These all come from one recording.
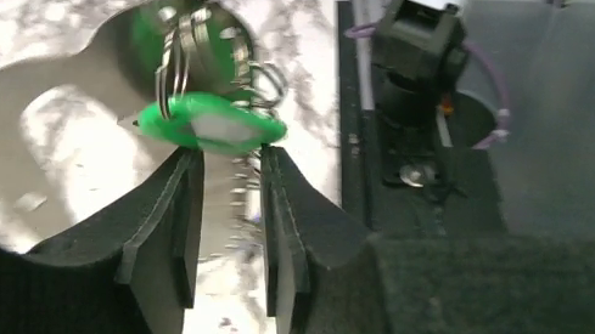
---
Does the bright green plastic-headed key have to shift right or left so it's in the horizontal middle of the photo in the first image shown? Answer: Right.
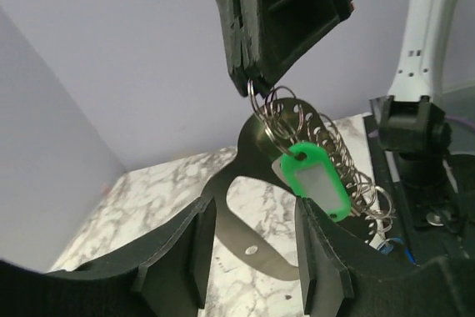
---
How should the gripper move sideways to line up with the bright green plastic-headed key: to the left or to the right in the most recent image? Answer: Right.
